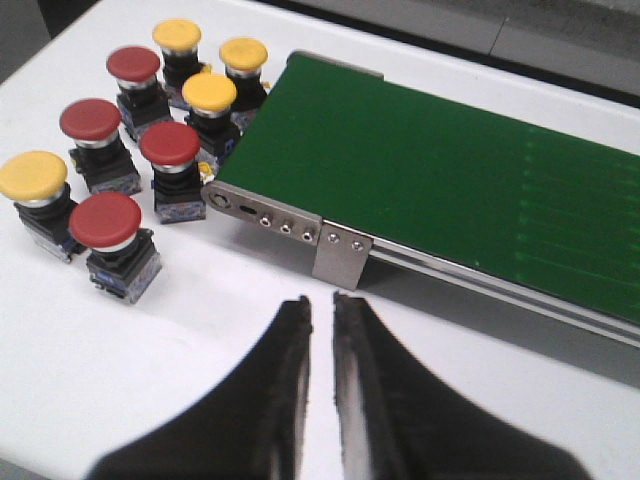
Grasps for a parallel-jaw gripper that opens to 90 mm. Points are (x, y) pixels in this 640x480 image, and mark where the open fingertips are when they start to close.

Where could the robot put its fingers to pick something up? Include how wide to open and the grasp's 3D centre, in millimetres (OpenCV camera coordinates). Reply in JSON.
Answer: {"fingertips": [[64, 263], [165, 226]], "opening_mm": 61, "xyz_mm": [-127, 16, 306]}

